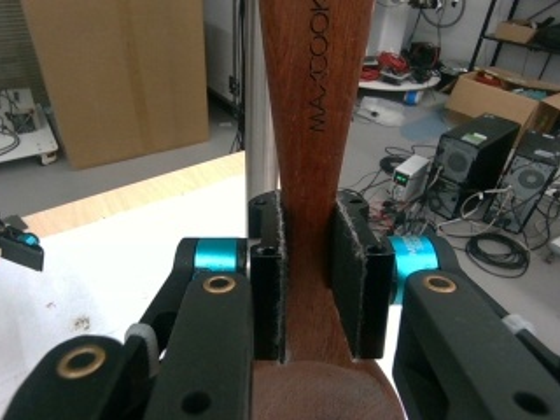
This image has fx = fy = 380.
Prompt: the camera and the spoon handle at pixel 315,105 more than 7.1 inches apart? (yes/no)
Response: No

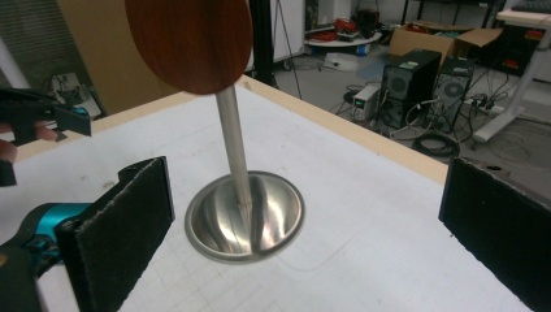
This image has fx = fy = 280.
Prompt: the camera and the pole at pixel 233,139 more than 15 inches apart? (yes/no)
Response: No

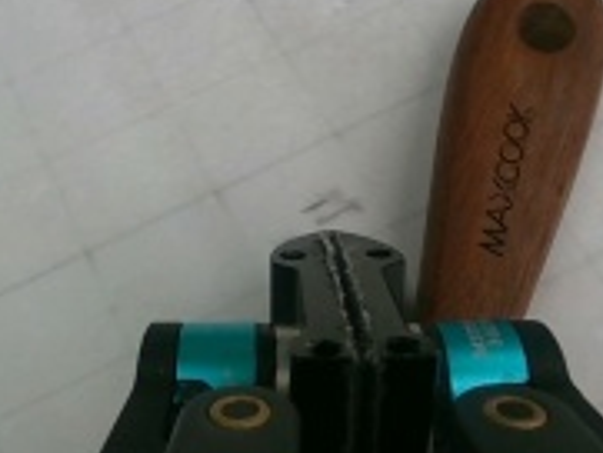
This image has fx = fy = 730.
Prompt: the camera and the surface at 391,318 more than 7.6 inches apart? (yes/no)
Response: No

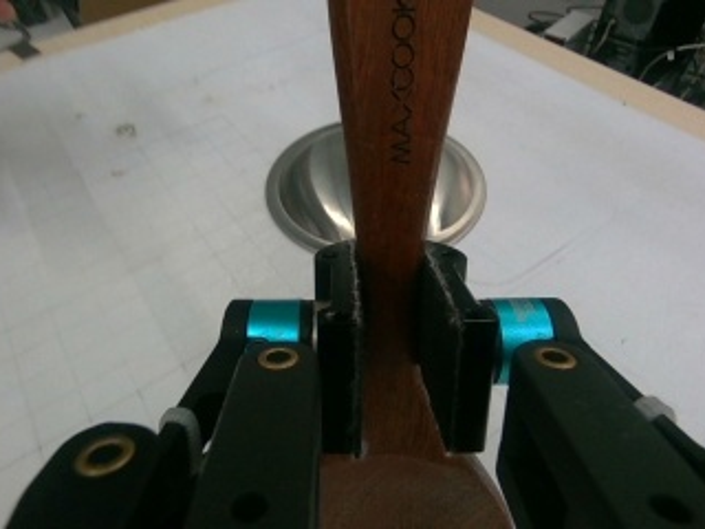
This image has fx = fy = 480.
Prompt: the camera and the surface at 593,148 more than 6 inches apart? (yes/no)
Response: Yes

